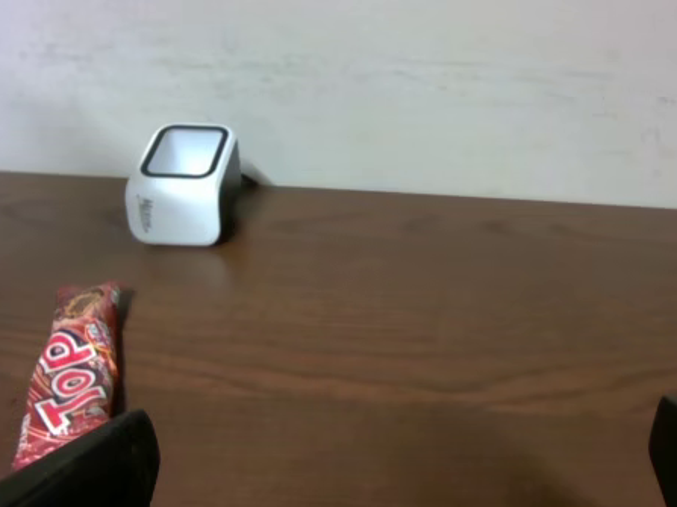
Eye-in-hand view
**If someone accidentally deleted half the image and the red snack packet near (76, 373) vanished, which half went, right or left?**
Left.

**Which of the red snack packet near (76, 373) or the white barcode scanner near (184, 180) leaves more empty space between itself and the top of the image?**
The red snack packet.

